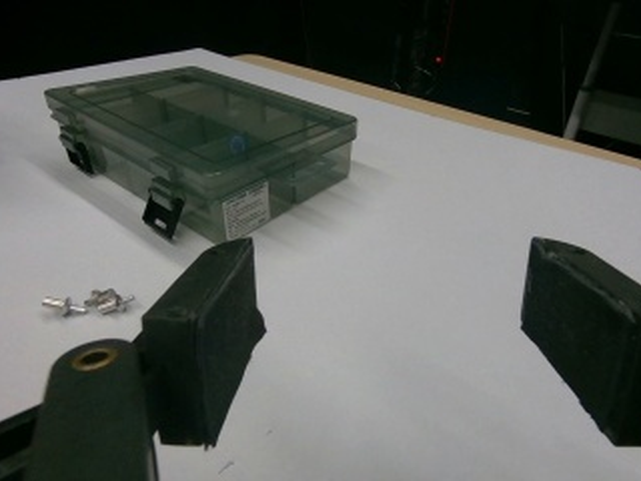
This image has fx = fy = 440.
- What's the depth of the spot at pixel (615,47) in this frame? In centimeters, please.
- 129.1 centimeters
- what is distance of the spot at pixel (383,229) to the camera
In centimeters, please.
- 28.2 centimeters
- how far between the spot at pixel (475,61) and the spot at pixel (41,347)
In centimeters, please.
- 180.9 centimeters
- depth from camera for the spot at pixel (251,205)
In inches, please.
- 10.5 inches
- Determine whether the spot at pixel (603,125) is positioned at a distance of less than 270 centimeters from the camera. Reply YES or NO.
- YES
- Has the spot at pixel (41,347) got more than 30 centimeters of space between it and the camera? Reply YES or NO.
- NO
